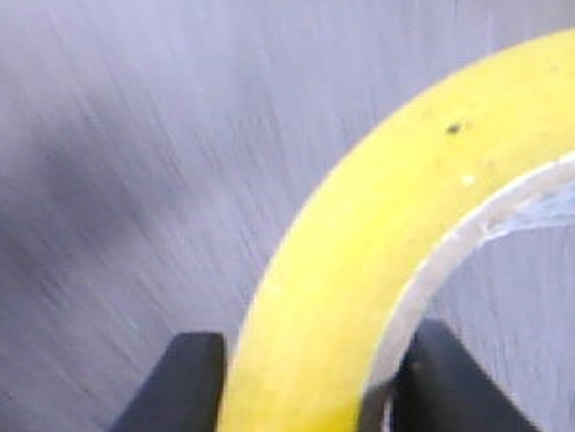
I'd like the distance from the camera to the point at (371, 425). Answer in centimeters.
9.7 centimeters
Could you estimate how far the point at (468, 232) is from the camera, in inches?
3.9 inches
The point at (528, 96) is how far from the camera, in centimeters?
9.9 centimeters
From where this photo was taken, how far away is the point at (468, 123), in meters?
0.099 meters
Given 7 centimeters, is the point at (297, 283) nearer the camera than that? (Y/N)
N
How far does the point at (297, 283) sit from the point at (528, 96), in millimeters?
32 millimeters
